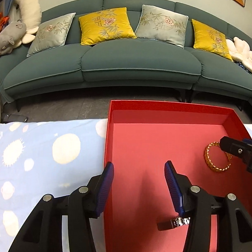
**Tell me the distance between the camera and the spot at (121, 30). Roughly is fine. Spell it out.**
seven hundred seventy millimetres

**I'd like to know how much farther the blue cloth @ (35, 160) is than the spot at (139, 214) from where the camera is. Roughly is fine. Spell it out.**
forty-six millimetres

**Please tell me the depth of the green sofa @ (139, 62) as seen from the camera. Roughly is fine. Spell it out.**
six hundred nine millimetres

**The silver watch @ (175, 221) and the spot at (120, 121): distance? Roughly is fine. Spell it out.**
one hundred seventy-two millimetres

